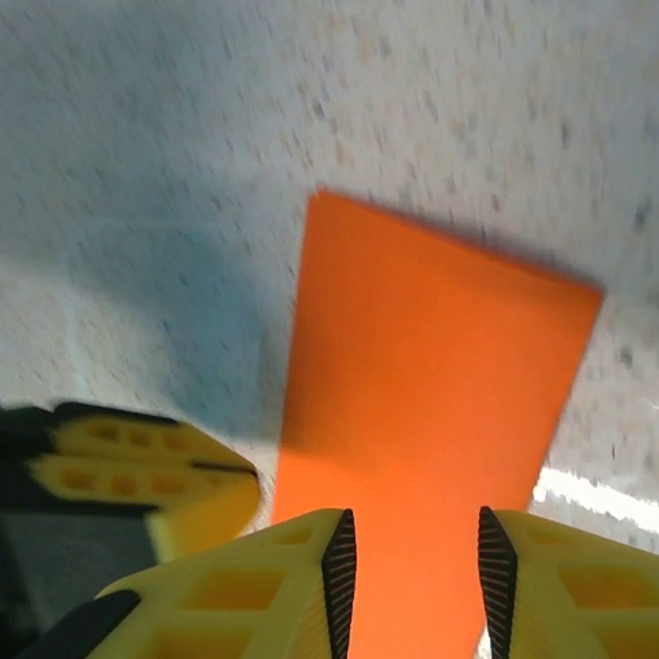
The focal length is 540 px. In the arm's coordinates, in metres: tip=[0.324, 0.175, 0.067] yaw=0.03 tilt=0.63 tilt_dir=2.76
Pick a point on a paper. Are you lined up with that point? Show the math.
Paper: pixel (422, 413)
Going straight down, the gripper lands at: (542, 424)
Error right in the picture ≈ -0.038 m
Error up in the picture ≈ -0.005 m (as if seen from straight overhead; perspective puts the point's pixel above the landing spot)
Picture right, in the arm's axes = (cos(yaw), sin(yaw)) = (cos(0.03), sin(0.03)) = (1.000, 0.030)
Picture up, in the arm's axes = (-sin(yaw), cos(yaw)) = (-0.030, 1.000)
Move = error right × picture right + error up × picture up = -0.038 × (1.000, 0.030) + (-0.005) × (-0.030, 1.000) = (-0.038, -0.006) m
New position = tip + move = (0.324, 0.175) + (-0.038, -0.006) = (0.286, 0.169) m
Distance to move = √((-0.038)² + (-0.006)²) = 0.038 m
Lined up (within 0.02 m)? 0.038 ≥ 0.02, so no
